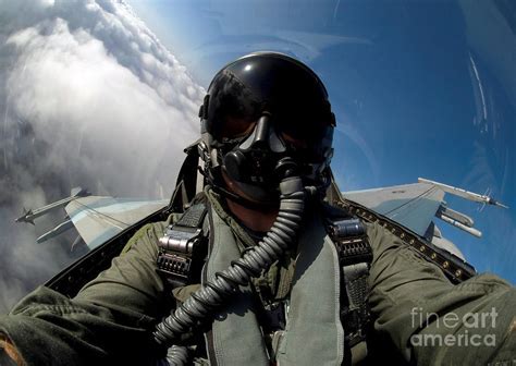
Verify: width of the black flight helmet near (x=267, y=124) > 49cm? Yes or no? No.
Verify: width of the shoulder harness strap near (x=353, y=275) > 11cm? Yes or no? No.
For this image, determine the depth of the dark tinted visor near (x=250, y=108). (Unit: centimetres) 72.6cm.
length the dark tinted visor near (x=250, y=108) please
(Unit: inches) 10.1in.
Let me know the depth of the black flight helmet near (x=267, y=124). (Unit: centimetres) 70.6cm.
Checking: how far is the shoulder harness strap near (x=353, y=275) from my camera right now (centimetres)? 65.6cm.
